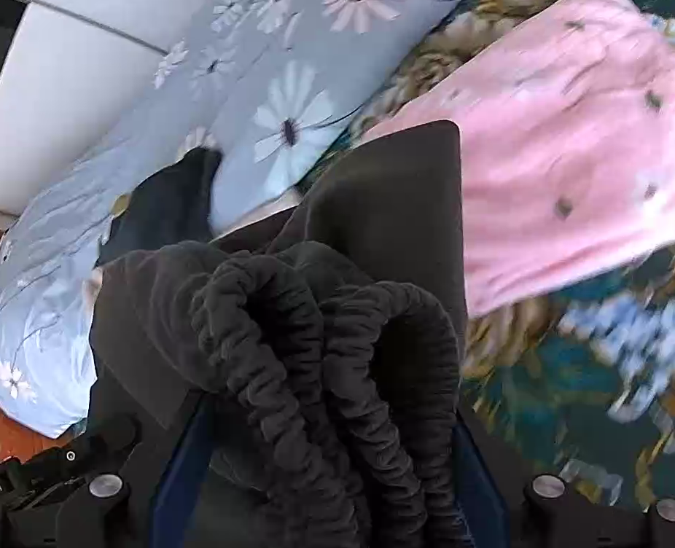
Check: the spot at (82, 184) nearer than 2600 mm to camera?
Yes.

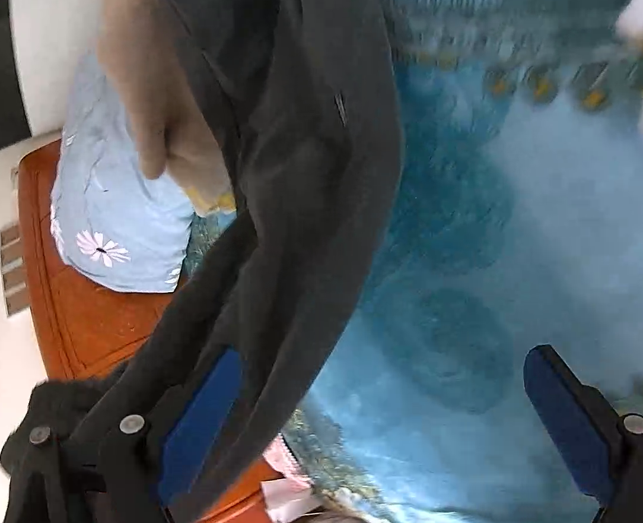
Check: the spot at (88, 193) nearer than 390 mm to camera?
No.

